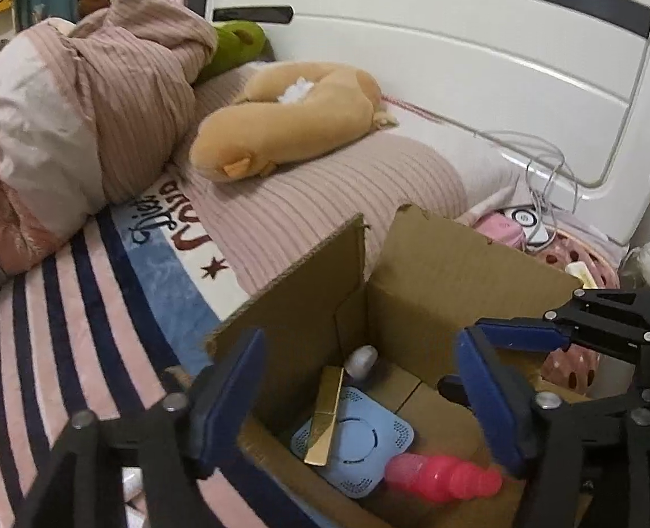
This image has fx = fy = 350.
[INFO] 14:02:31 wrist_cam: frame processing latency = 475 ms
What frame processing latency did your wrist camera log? 475 ms
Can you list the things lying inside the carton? A perforated square item, a bottle-like object, a narrow strip-like piece and a small rounded object.
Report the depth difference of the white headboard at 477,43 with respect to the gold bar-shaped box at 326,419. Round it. The white headboard at 477,43 is 0.20 m farther back.
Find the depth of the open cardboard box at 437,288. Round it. 0.24 m, roughly.
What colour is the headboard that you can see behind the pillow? The headboard is white.
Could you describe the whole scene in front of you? I'm looking at a bed with striped bedding, a pillow and a soft plush toy near the headboard. An open carton holding a few small items sits in front of me, between my gripper fingers. Some cables and other odds and ends are to the right of the pillow.
